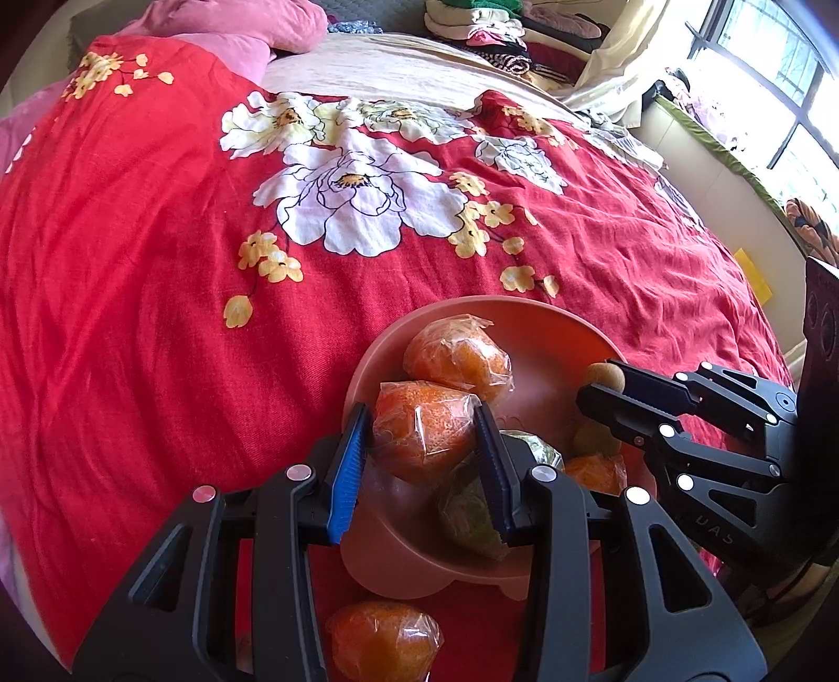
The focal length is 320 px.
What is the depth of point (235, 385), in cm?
12.1
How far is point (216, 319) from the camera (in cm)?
13.5
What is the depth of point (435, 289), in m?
0.177
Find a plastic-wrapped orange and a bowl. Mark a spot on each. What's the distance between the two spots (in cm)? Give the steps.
Plastic-wrapped orange: pixel (452, 353), depth ≈ 12.1 cm
Bowl: pixel (397, 552), depth ≈ 9.9 cm
Gap across the image ≈ 7.6 cm
Depth gap = 12.1 − 9.9 = 2.2 cm
Straight-line distance = √(gap across the image² + depth gap²) = √(7.6² + 2.2²) = 7.9 cm
